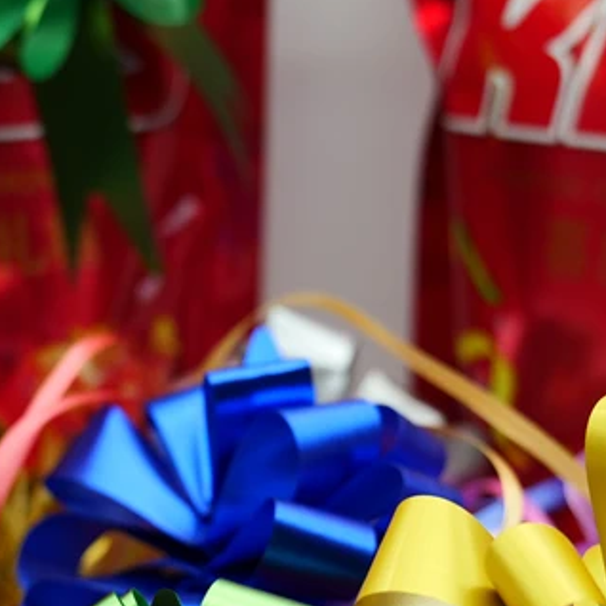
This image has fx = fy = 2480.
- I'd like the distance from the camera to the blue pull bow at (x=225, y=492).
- 22.3 inches
